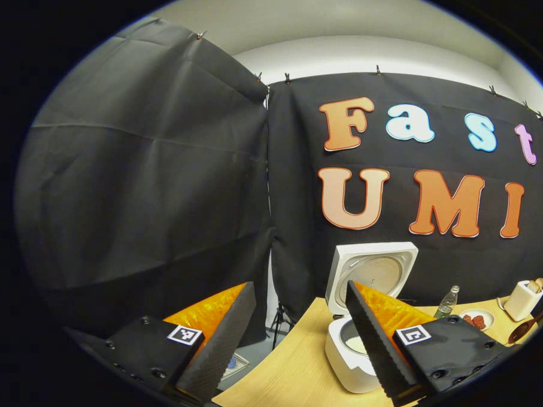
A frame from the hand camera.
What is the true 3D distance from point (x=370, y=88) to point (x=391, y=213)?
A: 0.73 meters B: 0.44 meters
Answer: A
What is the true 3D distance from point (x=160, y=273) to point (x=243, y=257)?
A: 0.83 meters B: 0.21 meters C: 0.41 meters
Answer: C
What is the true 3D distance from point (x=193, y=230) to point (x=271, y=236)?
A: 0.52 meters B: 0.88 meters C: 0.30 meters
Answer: A
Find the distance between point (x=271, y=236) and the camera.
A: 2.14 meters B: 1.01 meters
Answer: B
